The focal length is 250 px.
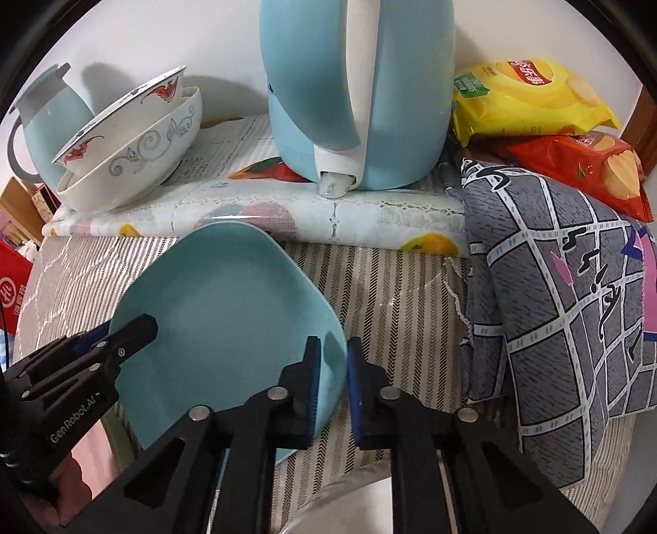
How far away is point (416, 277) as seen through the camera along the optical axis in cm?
15.4

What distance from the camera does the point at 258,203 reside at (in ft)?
0.490

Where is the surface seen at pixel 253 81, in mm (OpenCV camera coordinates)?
(-95, -234, 219)

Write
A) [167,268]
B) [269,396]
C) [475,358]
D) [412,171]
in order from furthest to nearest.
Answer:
1. [412,171]
2. [167,268]
3. [475,358]
4. [269,396]

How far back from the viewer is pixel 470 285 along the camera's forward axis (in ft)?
0.418

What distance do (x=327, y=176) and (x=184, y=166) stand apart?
0.595 feet

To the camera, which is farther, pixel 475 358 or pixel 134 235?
pixel 134 235

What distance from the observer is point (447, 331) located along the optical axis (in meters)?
0.139

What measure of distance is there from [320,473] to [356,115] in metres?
0.195

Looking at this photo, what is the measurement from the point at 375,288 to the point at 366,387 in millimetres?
81

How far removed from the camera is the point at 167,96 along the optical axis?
143mm

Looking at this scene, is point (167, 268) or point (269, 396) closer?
point (269, 396)

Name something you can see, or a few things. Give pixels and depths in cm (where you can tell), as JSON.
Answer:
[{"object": "white handle strip", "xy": [357, 95], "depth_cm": 10.4}, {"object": "grey handle", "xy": [12, 152]}, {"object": "yellow crisp bag", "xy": [529, 98]}, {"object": "orange-red crisp bag", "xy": [595, 168]}, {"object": "grey checked pillow", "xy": [550, 328]}]

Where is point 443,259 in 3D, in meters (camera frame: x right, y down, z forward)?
(0.074, -0.014, 0.159)

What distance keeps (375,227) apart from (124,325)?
175 mm

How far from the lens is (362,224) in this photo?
0.142 meters

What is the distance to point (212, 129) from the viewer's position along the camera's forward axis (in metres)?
0.248

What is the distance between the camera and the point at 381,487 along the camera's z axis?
63 millimetres
